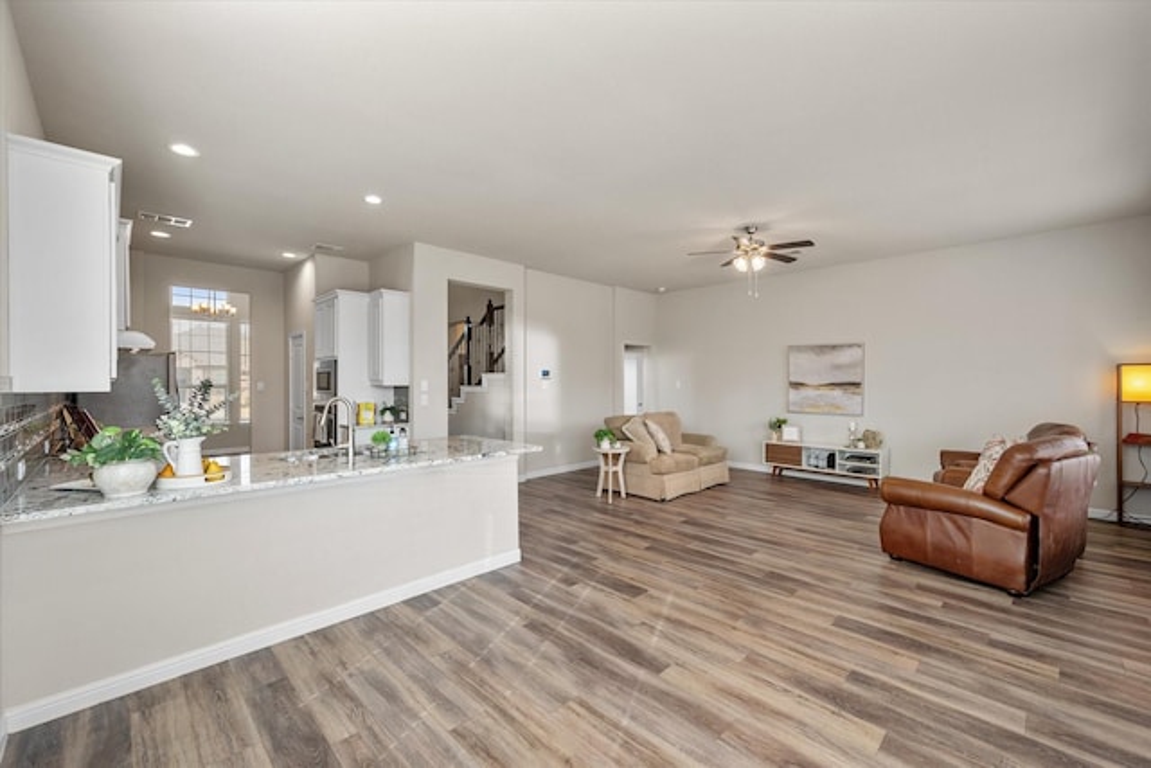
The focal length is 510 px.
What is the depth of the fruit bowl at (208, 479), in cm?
251.8
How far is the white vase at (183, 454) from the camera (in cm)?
252.5
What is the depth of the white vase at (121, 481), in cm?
229.9
